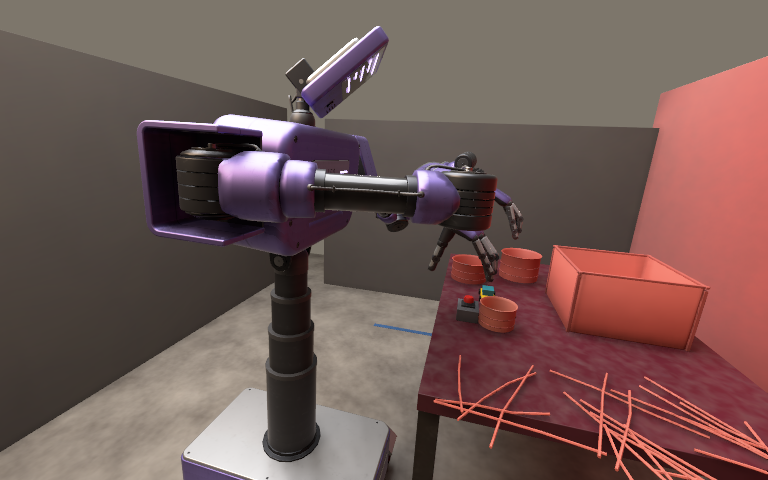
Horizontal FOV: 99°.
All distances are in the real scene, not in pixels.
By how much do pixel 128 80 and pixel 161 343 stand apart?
1.561 metres

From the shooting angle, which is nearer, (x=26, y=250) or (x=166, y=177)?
(x=166, y=177)

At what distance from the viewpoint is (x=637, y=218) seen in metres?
2.566

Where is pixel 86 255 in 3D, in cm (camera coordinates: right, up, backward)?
(-148.2, -7.7, -165.3)

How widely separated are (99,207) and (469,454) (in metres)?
2.175

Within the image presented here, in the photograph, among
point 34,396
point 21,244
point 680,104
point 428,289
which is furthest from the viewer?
point 428,289

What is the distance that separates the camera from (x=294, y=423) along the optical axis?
3.671ft

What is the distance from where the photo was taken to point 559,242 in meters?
2.747

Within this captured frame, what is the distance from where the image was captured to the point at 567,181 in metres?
2.630

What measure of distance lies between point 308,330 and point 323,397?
0.935m

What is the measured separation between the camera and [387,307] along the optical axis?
116.02 inches

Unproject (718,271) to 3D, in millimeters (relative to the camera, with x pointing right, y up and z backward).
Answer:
(1717, -162, -1704)

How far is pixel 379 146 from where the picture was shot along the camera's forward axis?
2.940 meters

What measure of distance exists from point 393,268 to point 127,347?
2042mm

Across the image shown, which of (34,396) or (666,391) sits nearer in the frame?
(666,391)

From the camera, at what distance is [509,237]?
9.313ft

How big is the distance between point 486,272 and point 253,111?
2451 mm

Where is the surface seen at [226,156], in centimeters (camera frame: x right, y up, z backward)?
(-28.7, 15.2, -60.4)

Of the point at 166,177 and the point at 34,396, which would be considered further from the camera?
the point at 34,396

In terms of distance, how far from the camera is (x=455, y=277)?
1568 millimetres

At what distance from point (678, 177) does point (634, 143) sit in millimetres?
466

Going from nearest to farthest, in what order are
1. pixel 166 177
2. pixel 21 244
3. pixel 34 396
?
1. pixel 166 177
2. pixel 21 244
3. pixel 34 396

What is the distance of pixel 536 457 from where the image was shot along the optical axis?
152.5cm
